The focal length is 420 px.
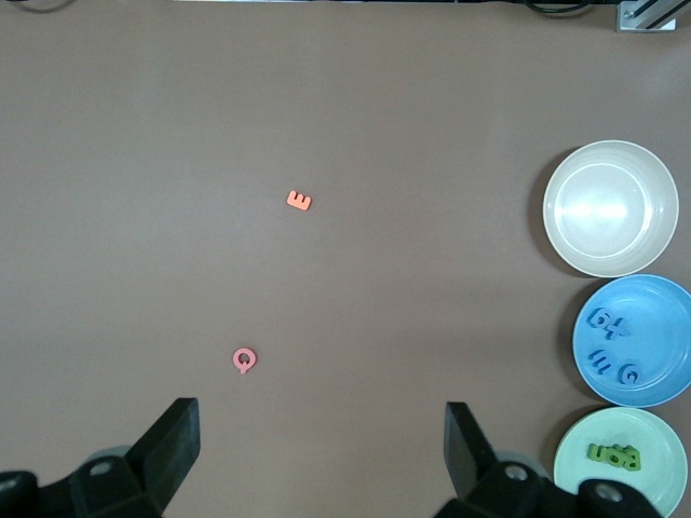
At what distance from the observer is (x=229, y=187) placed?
0.622 m

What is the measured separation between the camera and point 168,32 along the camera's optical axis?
24.10 inches

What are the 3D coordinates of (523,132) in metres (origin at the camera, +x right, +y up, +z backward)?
(0.260, 0.196, -0.621)

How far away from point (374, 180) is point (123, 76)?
402mm

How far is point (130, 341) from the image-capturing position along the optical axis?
24.83 inches

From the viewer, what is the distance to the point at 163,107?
2.023ft

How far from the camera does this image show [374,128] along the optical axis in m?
0.620

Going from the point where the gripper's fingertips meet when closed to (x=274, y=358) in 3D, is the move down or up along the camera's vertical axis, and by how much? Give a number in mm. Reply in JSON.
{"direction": "down", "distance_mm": 82}

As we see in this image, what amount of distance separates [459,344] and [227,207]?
40.5cm

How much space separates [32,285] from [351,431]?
0.531 m

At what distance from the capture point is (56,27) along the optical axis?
2.005 ft

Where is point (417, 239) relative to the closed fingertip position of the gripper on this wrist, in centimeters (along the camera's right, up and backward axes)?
(11.2, 9.9, -46.2)

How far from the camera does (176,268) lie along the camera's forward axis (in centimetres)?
62.6

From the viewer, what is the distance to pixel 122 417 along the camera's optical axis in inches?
25.01

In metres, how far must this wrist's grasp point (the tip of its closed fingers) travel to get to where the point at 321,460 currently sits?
0.533

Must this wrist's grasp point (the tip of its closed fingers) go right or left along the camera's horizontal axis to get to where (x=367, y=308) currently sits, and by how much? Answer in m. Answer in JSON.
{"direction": "right", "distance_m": 0.038}

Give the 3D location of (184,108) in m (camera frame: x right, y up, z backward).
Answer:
(-0.244, 0.230, -0.617)

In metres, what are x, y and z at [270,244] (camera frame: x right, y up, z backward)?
(-0.117, 0.029, -0.626)

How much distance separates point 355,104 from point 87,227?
0.441 m

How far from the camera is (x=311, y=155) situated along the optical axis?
62.1cm

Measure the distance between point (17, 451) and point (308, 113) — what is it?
2.223ft

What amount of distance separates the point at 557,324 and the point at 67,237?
2.467 feet
